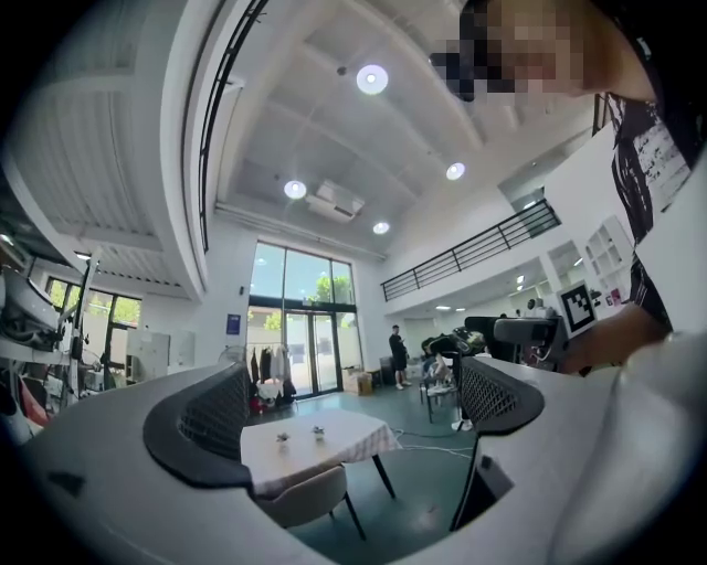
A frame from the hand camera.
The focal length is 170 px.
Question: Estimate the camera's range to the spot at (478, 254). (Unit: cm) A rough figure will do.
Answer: About 395 cm

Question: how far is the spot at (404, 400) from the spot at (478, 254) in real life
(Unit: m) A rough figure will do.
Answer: About 4.09 m

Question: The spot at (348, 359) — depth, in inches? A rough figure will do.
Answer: About 195 in

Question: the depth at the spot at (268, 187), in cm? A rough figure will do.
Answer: About 409 cm

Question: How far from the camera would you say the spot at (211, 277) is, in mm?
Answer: About 3144 mm

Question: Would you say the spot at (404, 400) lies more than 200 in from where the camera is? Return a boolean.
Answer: False

